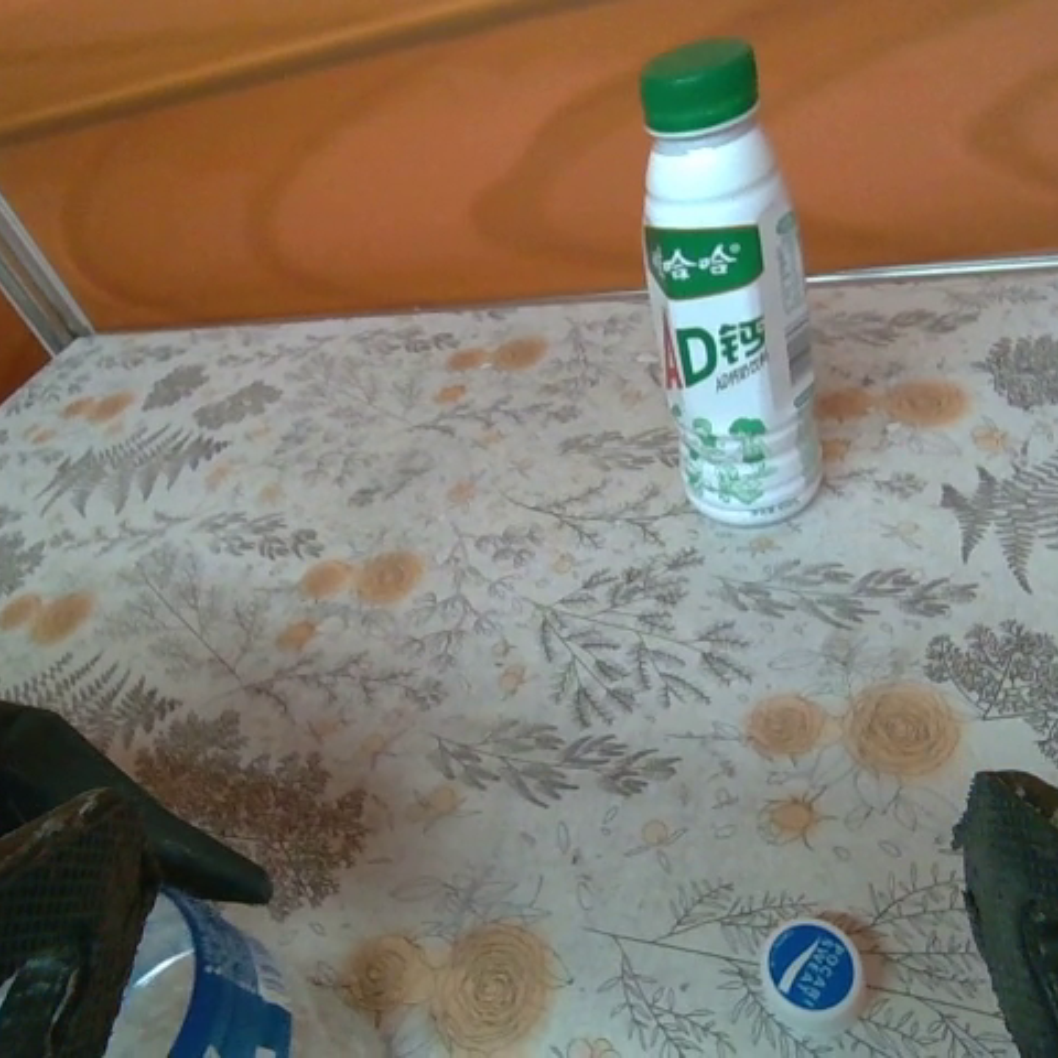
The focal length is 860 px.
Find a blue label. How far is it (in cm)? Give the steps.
Location: (807, 959)
Endpoints: (784, 995), (840, 939)
Apparent span = sqrt((840 - 784)^2 + (995 - 939)^2) = 79 px
Actual span ≈ 2.4 cm
Distance = focal length * actual span / apparent span = 860 * 2.4 / 79 = 26.1 cm
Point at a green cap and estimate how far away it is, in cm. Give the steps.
Location: (699, 87)
Endpoints: (643, 99), (754, 72)
Apparent span = sqrt((754 - 643)^2 + (99 - 72)^2) = 114 px
Actual span ≈ 3.8 cm
Distance = focal length * actual span / apparent span = 860 * 3.8 / 114 = 28.7 cm
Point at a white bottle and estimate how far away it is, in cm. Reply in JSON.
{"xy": [724, 263], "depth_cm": 31.4}
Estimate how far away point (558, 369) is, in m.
0.553
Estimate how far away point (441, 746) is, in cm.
36.6
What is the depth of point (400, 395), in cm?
58.5
